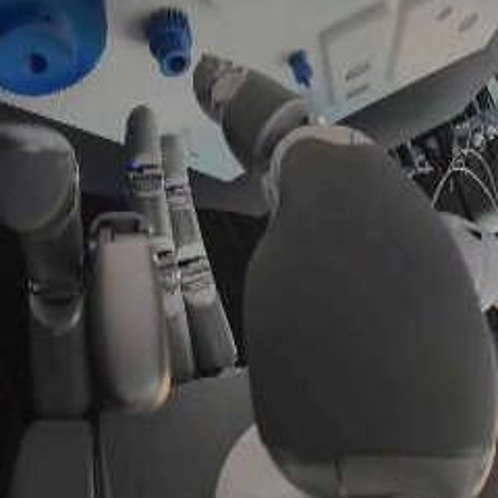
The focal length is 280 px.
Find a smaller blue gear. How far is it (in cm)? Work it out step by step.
Location: (169, 32)
Endpoints: (168, 9), (168, 75)
Size in the image = 75 - 9 = 66 px
True size ≈ 2.7 cm
Distance from the camera = focal length * true size / size in the image = 280 * 2.7 / 66 = 11.5 cm
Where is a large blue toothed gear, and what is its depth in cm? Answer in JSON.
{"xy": [34, 19], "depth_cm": 7.2}
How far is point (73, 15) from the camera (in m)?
0.08
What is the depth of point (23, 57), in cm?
7.9
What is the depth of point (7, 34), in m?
0.07
